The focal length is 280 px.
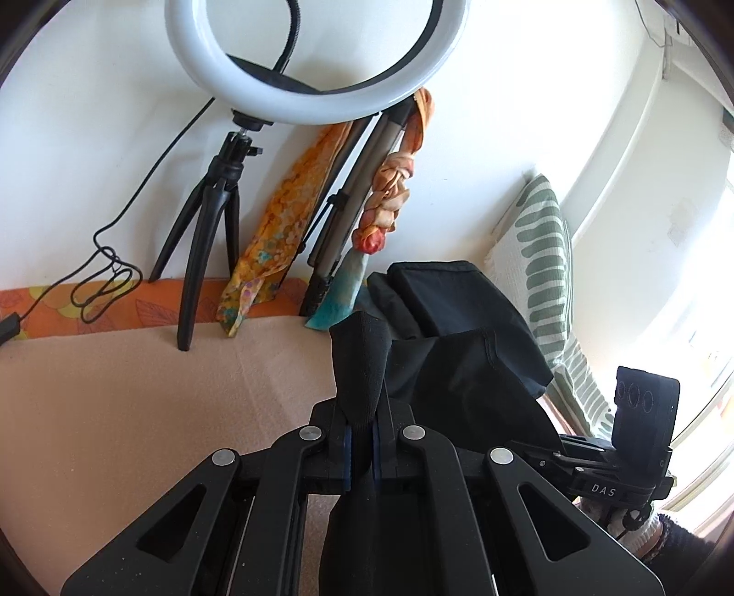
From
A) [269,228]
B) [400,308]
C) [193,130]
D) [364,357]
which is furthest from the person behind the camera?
[400,308]

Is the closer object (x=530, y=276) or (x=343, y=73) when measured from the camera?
(x=343, y=73)

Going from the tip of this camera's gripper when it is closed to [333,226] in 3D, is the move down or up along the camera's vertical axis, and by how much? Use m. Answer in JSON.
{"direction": "up", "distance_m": 0.120}

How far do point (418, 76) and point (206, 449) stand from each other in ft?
1.233

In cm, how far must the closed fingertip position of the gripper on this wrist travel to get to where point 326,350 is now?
21.8

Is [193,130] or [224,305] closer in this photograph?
[193,130]

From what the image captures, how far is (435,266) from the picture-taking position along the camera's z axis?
0.433m

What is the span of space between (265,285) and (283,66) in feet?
0.873

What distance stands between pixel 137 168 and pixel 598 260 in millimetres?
1670

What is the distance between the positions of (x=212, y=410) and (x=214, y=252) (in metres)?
0.193

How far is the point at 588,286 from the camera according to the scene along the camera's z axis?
1.097 meters

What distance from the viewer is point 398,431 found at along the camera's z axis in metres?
0.077

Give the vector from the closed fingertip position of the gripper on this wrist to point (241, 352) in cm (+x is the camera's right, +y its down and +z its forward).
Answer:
(-12.7, 1.8, 14.5)

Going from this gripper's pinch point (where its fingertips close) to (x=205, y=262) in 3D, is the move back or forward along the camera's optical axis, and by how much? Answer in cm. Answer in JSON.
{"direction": "forward", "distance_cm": 9.6}

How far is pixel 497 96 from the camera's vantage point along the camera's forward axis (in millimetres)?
356

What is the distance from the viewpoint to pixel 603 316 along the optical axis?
1.039 meters

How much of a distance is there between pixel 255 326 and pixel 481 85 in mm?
496

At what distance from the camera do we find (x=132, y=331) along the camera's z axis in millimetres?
215

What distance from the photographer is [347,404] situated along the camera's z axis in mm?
90

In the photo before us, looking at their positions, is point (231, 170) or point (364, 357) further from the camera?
point (231, 170)

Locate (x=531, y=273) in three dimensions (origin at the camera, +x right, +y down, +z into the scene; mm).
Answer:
(436, -75, 624)

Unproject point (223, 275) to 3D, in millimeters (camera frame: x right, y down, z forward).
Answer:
(-182, -36, 342)

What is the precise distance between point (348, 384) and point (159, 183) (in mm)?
275

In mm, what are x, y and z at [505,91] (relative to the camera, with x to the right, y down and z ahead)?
(261, -383, 352)

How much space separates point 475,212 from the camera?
59.5 centimetres

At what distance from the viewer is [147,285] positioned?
0.874 ft

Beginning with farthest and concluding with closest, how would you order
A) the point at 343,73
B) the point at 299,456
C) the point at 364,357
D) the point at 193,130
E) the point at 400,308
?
the point at 400,308 > the point at 343,73 > the point at 193,130 > the point at 364,357 > the point at 299,456
